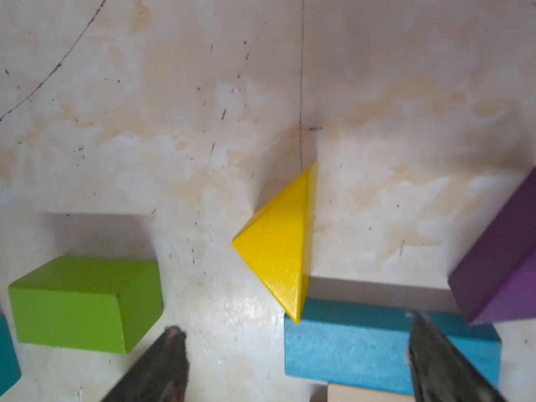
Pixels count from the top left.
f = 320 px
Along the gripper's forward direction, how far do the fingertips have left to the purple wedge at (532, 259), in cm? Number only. 2
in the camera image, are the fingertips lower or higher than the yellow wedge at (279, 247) Lower.
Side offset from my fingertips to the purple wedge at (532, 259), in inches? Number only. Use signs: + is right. 3
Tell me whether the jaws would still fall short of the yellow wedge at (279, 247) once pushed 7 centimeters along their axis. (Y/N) N.
